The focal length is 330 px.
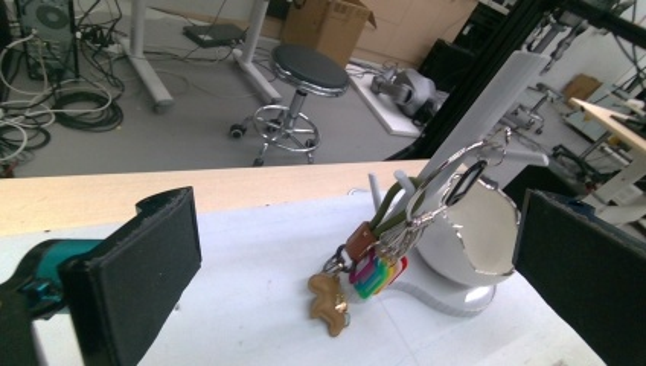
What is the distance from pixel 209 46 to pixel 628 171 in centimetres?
229.7

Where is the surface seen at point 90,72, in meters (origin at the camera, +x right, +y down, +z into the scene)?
(-0.988, -0.469, 1.393)

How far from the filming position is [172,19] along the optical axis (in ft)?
6.769

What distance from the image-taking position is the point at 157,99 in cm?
134.7

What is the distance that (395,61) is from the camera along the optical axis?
3111 millimetres

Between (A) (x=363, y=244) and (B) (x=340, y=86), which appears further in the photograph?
(B) (x=340, y=86)

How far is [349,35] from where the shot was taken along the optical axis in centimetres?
210.6

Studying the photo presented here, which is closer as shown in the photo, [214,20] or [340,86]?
[340,86]

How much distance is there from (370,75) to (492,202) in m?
2.436

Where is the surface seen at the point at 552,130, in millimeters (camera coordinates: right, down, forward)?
(2582, -591, 3698)

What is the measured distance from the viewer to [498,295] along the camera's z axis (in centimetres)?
43.2

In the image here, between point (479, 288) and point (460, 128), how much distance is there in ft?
0.848

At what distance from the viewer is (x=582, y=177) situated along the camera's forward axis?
9.897 ft

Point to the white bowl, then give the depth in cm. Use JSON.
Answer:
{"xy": [473, 235], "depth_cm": 41.9}

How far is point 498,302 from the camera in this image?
421 millimetres

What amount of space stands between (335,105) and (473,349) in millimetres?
1873

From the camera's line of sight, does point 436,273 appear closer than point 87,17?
Yes

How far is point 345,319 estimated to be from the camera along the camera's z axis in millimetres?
310
